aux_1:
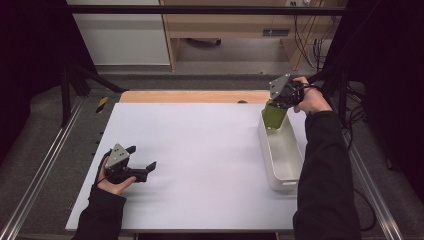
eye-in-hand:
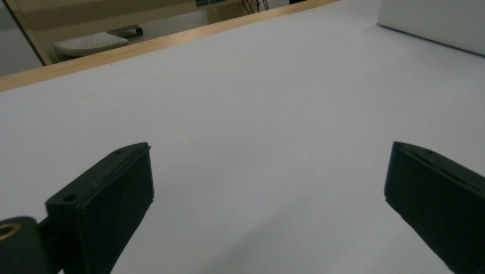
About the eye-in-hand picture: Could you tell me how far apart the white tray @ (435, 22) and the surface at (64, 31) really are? The distance is about 1.384 m.
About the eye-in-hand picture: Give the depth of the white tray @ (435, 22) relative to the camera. Somewhere near 0.346 m.
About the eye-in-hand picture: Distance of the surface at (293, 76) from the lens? Approximately 0.299 m.
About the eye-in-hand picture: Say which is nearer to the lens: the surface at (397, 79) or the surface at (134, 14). The surface at (397, 79) is closest.
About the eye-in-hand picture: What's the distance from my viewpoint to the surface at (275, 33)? It's 0.396 m away.
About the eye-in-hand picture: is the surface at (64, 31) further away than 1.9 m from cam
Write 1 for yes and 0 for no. 0
